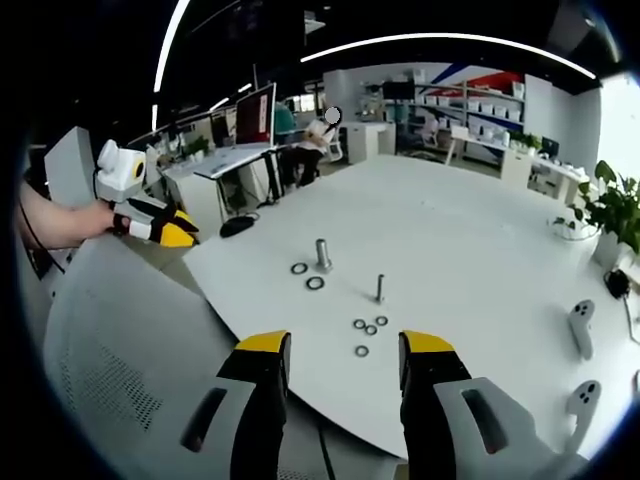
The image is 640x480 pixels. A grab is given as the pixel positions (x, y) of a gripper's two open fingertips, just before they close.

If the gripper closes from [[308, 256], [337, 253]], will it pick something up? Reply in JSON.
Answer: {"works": true}

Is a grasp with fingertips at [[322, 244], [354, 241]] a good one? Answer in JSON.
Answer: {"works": false, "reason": "misses"}

